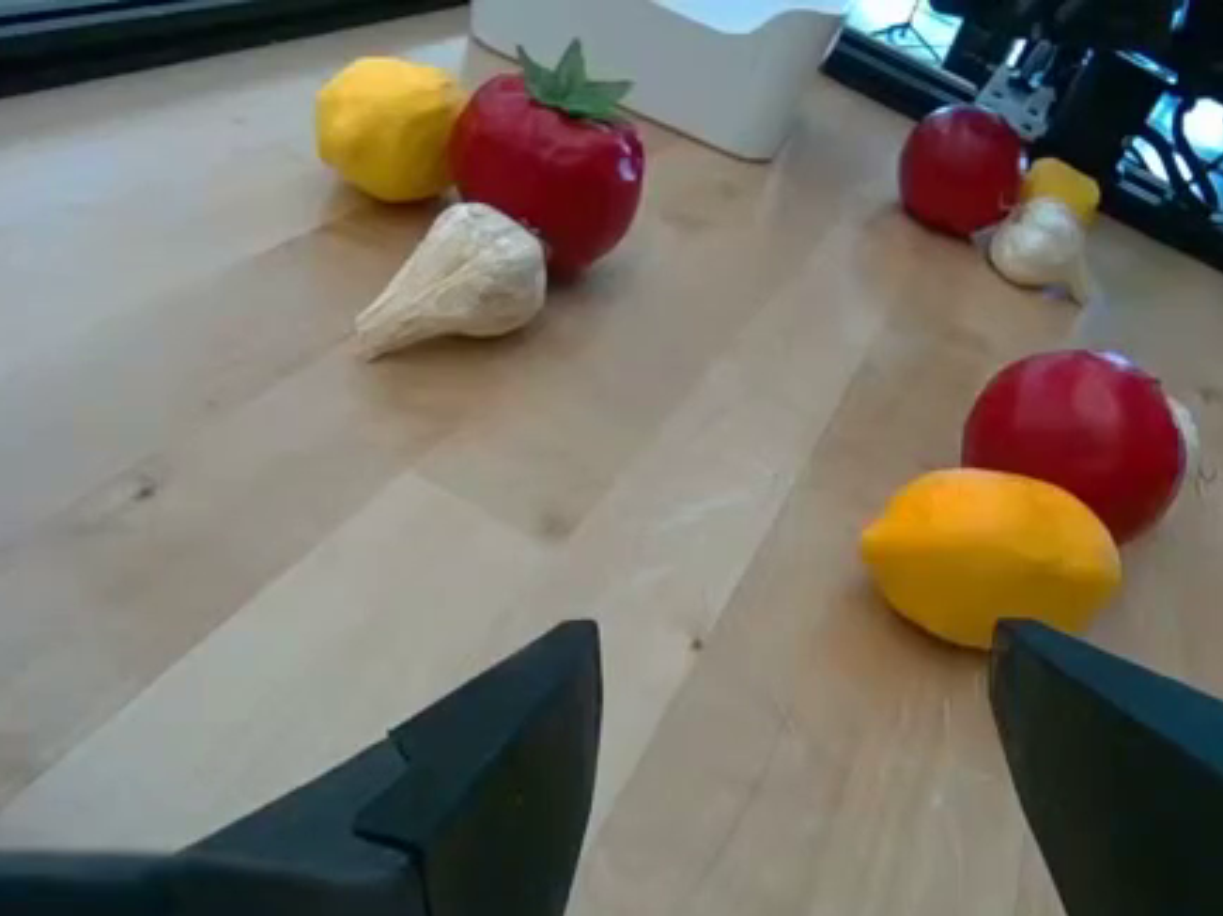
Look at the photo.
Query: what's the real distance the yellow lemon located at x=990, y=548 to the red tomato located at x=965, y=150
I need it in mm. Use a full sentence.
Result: The distance from the yellow lemon located at x=990, y=548 to the red tomato located at x=965, y=150 is 321 mm.
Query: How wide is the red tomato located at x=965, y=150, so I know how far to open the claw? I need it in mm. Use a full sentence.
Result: The width across the red tomato located at x=965, y=150 works out to 65 mm.
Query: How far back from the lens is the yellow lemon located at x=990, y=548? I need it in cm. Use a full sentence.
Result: The estimated depth of the yellow lemon located at x=990, y=548 from the camera is 24.1 cm.
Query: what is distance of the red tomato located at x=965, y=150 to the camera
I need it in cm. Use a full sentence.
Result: The red tomato located at x=965, y=150 is at a depth of 48.2 cm.
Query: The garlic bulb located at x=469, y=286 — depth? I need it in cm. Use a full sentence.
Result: The distance from the camera to the garlic bulb located at x=469, y=286 is 27.6 cm.
